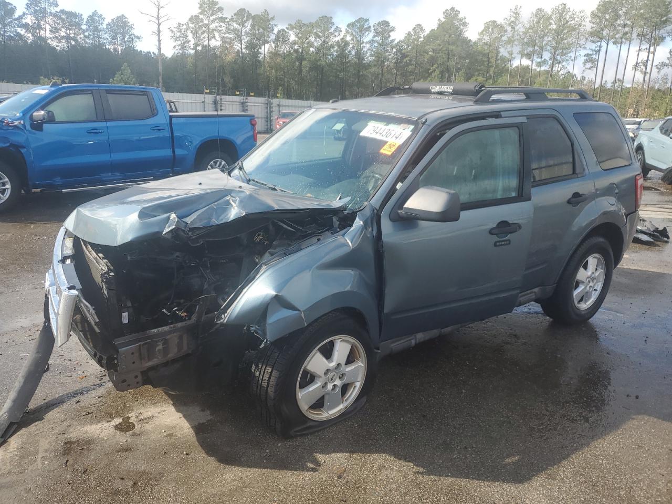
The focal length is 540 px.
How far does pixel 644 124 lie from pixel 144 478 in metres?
18.0

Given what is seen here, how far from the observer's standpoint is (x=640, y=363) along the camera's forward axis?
429cm

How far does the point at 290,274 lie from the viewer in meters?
2.79

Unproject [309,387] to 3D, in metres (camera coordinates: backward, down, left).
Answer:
(-3.01, 0.75, 0.15)

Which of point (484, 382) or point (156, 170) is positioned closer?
point (484, 382)

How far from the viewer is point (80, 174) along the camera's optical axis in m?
8.83

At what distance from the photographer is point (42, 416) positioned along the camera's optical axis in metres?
3.21

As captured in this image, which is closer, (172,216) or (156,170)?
(172,216)

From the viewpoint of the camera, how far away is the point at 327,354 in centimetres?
311

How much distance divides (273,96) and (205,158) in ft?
167

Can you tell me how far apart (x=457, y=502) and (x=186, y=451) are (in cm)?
144

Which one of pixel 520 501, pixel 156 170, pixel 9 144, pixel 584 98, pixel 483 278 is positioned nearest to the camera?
pixel 520 501

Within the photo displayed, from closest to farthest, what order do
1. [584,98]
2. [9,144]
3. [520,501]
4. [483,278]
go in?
[520,501], [483,278], [584,98], [9,144]

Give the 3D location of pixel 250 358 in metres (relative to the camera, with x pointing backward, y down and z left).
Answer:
(-3.01, 0.59, 0.47)

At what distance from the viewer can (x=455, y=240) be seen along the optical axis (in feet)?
11.3

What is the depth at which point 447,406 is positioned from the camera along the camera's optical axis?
3.51 meters

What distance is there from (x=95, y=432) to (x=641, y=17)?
7411 cm

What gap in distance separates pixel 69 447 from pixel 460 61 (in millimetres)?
84214

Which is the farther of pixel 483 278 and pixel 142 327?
pixel 483 278

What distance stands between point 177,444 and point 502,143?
9.44 feet

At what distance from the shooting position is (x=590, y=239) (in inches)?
181

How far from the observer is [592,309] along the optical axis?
496 cm

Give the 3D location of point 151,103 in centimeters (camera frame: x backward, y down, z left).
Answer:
(-957, -262, 326)
